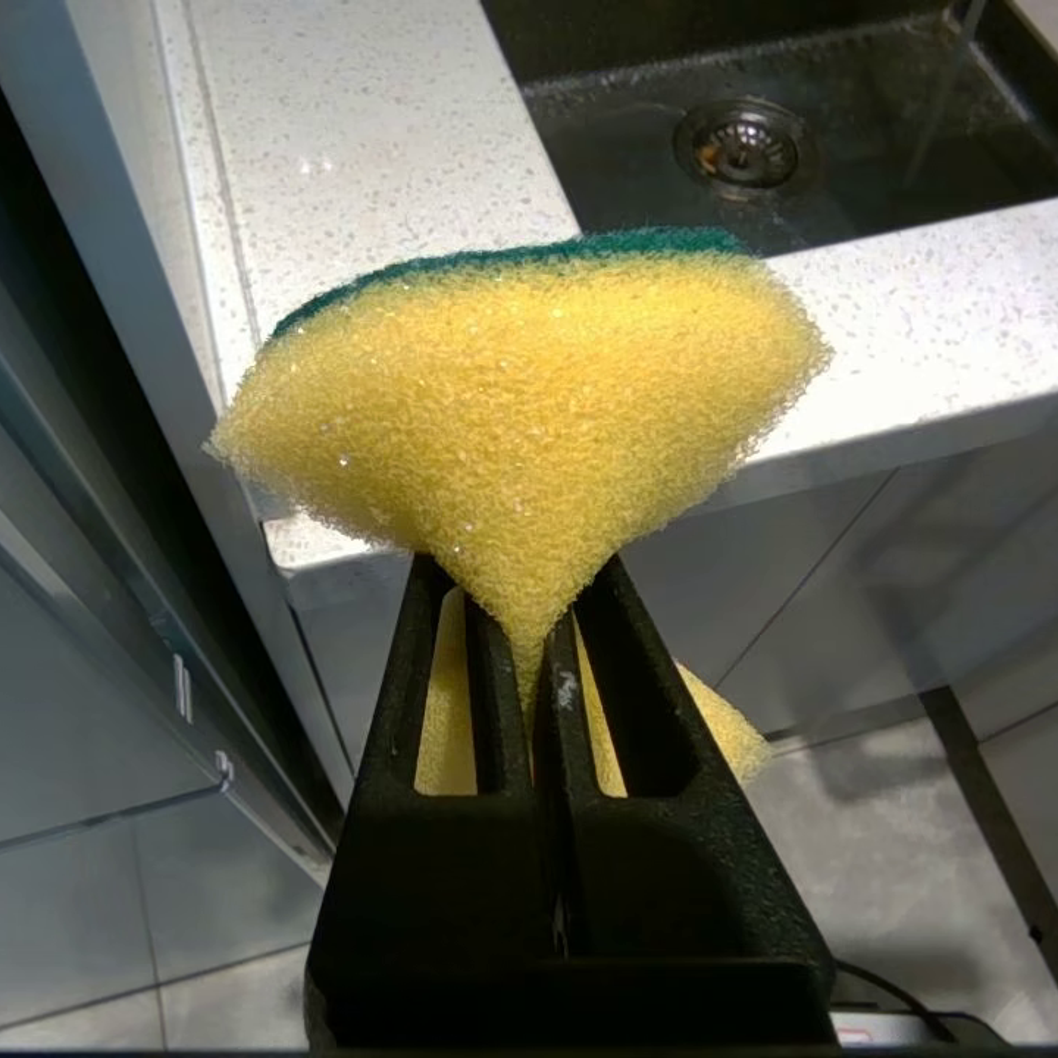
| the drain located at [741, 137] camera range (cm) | 74.8 |
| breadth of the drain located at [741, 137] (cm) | 10.9 |
